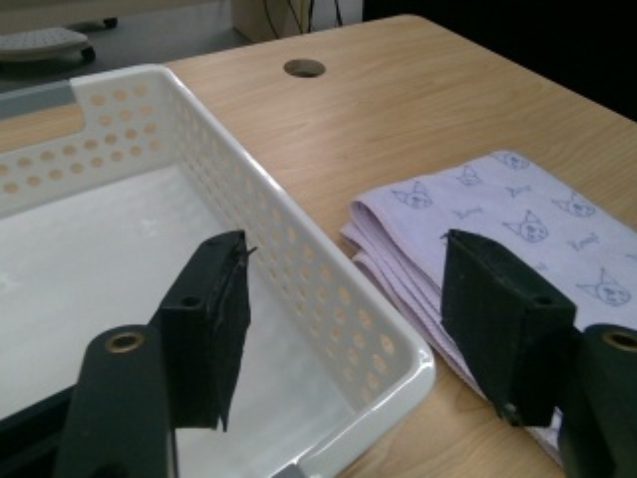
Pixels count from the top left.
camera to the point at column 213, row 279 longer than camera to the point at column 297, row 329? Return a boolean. False
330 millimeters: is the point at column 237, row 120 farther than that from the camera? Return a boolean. True
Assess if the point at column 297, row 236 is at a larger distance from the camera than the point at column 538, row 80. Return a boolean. False
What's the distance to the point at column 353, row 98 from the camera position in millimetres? About 462 millimeters.
